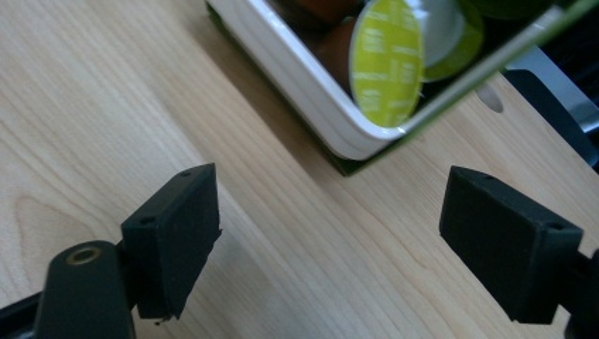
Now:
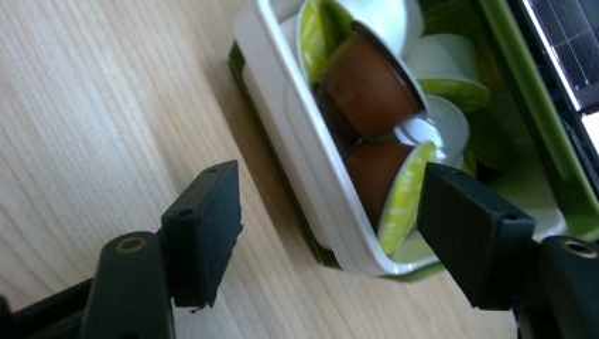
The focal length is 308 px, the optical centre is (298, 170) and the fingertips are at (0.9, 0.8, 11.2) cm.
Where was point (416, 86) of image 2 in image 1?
out of view
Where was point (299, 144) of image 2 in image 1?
[265, 51]
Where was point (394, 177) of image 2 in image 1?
[351, 36]
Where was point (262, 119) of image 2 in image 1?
[250, 55]
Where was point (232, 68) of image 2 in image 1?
[214, 20]
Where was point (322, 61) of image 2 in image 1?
out of view
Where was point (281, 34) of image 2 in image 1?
out of view
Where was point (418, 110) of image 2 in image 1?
out of view
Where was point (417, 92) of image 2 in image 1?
out of view
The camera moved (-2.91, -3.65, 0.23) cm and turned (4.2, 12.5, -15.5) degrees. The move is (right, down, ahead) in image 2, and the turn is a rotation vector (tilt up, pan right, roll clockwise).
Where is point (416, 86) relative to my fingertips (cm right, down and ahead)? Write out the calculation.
In image 1: out of view, so can't triangulate
Estimated depth ≈ 12.4 cm
Right of the camera = (x − centre x) × depth / focal length = (416 − 298) × 12.4 / 308 = 4.8 cm
Down from the camera = (y − centre y) × depth / focal length = (86 − 170) × 12.4 / 308 = -3.4 cm
From the fingertips = (right, down, depth) − fingertips = (4.8, -3.4, 12.4) − (0.9, 0.8, 11.2) = (3.9, -4.2, 1.2) cm
Would the fingertips close on that exact spot? no
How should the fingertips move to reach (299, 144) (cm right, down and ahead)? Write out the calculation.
In image 1: (265, 51)
Lens distortion: small
With the camera's turn undone = (265, 51) rotated by (-4.2, -12.5, 15.5) degrees = (228, 59)
Parallax in y = 59 − 144 = -85 px
Pixels from centre = 59 − 170 = -111 px
Depth = (focal length × move down − pixels from centre × move ahead) / parallax = (308 × (-3.65) − (-111) × 0.23) / (-85) = (-1124.2 − (-25.53)) / (-85) = -1098.67 / (-85) = 12.9 cm
Right of the camera = (x − centre x) × depth / focal length = (299 − 298) × 12.9 / 308 = 0.0 cm
Down from the camera = (y − centre y) × depth / focal length = (144 − 170) × 12.9 / 308 = -1.1 cm
From the fingertips = (right, down, depth) − fingertips = (0.0, -1.1, 12.9) − (0.9, 0.8, 11.2) = (-0.9, -1.9, 1.7) cm
Would the fingertips close on that exact spot? no
